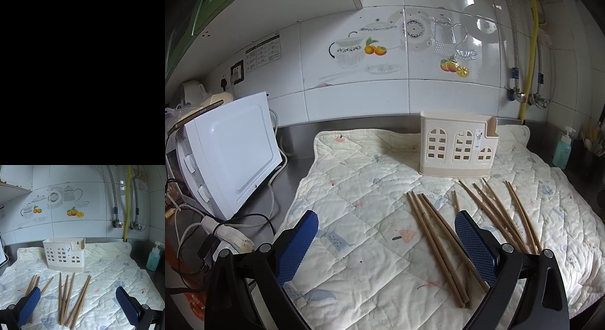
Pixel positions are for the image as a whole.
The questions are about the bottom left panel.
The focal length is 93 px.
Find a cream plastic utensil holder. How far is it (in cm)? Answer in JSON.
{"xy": [65, 254], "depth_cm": 40.2}
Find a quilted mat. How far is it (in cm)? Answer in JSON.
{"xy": [115, 273], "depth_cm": 39.3}
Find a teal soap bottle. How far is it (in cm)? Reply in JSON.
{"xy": [153, 258], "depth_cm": 36.6}
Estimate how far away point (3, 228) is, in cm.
55.2
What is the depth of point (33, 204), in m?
0.471
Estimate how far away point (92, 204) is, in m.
0.461
